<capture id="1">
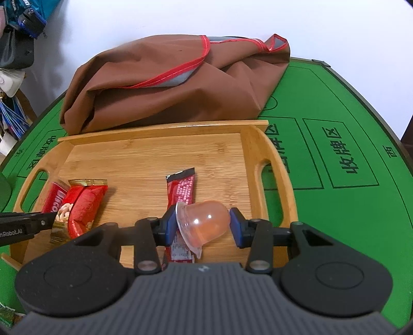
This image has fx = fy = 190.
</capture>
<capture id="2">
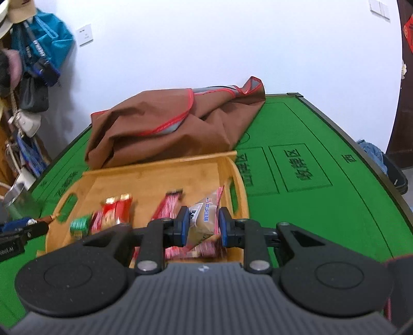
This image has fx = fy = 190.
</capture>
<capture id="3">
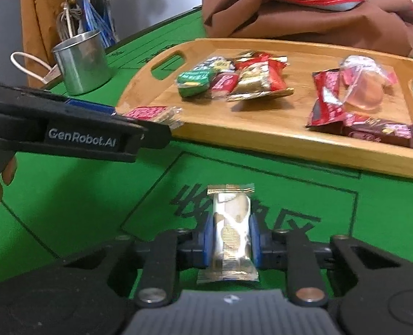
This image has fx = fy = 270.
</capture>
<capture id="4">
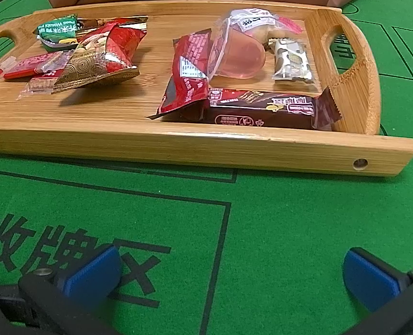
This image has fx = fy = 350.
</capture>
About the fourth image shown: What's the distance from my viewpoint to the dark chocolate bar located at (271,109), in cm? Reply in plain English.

The camera is 20.4 cm from the dark chocolate bar located at (271,109).

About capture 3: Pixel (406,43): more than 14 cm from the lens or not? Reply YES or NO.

YES

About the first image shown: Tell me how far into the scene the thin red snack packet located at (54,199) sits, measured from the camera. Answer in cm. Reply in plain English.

Looks like 17.5 cm.

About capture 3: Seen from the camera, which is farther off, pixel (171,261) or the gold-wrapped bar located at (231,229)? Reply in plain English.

The farther one is the gold-wrapped bar located at (231,229).

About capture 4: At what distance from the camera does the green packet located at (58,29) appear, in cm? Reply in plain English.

Looks like 31.0 cm.

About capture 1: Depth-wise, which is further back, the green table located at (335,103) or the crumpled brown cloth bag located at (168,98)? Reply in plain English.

The green table is further away.

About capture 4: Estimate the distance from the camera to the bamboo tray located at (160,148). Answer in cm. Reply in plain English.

That's 19.5 cm.

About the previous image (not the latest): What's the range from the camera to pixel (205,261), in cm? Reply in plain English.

That's 9.6 cm.

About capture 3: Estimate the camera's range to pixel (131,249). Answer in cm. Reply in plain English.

The camera is 8.7 cm from pixel (131,249).

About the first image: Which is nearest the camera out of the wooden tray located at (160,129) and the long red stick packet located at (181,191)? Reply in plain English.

That would be the long red stick packet.

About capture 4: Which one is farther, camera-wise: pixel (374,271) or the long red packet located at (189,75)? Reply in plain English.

I'd go with the long red packet located at (189,75).

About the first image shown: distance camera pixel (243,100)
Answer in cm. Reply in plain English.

About 24.8 cm.

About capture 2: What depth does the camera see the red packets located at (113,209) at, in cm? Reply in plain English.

It's roughly 27.6 cm from the lens.

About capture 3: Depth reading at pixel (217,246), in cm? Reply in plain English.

I'd estimate 13.2 cm.

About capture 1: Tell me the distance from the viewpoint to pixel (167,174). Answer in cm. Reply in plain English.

It's roughly 23.5 cm from the lens.

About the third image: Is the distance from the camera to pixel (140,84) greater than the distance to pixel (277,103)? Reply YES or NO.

YES

